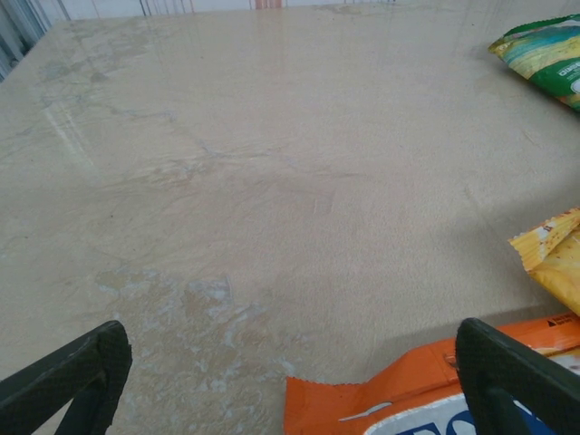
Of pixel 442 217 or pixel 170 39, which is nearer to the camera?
pixel 442 217

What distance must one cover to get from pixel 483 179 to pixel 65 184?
0.27 metres

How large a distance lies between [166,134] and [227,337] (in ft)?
0.54

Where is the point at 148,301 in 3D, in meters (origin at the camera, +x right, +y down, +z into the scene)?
(-0.069, 0.043, 0.177)

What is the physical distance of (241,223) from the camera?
0.674ft

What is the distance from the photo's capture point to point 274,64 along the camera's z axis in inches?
12.54

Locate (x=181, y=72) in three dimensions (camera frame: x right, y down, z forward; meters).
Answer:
(-0.095, -0.130, 0.318)

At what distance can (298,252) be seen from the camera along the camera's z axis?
0.19 metres

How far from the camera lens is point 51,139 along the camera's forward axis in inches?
10.45

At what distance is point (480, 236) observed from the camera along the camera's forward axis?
192mm

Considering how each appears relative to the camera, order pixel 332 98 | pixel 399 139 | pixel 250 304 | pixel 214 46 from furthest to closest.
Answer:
pixel 214 46
pixel 332 98
pixel 399 139
pixel 250 304

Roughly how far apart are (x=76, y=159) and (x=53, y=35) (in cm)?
23.1

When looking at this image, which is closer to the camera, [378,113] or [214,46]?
[378,113]

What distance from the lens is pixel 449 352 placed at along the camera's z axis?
14.1cm

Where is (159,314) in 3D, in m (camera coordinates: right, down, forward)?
(-0.062, 0.048, 0.172)

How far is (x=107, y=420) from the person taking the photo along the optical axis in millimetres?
85

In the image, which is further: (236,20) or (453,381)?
(236,20)

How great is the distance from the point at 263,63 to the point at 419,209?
0.665ft

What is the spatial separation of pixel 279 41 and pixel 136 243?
0.25 metres

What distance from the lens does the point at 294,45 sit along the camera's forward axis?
33.9 centimetres

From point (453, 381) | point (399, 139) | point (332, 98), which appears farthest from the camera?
point (332, 98)

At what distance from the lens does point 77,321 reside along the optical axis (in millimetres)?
172

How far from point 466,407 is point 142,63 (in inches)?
14.07
